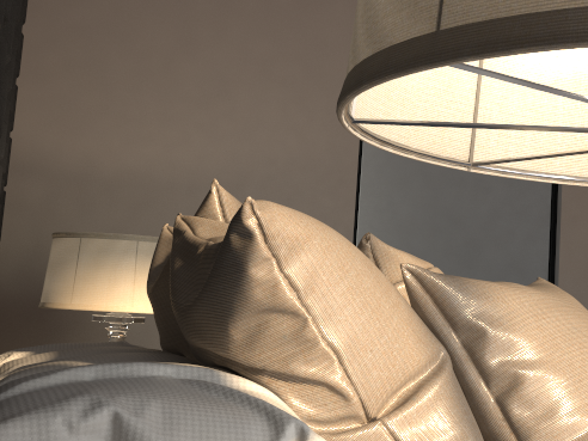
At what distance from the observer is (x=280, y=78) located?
4561 mm

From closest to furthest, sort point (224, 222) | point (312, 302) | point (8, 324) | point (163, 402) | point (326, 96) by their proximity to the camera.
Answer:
point (163, 402), point (312, 302), point (224, 222), point (8, 324), point (326, 96)

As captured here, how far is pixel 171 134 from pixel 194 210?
33 cm

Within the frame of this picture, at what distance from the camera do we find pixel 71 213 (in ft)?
14.2

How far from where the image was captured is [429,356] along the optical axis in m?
1.52

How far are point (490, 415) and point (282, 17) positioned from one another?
328 centimetres

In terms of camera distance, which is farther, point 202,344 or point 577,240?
point 577,240

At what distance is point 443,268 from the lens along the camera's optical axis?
4.72 meters

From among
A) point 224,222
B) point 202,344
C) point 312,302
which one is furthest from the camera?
point 224,222

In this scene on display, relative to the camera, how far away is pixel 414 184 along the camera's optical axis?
4717mm

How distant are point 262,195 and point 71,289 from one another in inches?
56.1

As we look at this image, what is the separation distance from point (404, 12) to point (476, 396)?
113cm

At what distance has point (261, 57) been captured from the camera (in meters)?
4.55

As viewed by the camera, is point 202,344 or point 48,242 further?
point 48,242

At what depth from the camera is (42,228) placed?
4316mm

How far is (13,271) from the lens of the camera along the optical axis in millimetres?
4282

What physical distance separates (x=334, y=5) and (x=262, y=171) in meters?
0.81

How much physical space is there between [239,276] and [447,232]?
135 inches

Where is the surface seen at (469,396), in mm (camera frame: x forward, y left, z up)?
(1564, -260, -263)

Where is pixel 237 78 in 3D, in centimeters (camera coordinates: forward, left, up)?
(452, 23, 60)

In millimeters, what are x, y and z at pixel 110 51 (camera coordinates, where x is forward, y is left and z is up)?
(4419, 731, 686)

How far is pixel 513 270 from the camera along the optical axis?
4791mm

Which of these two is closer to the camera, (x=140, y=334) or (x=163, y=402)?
(x=163, y=402)
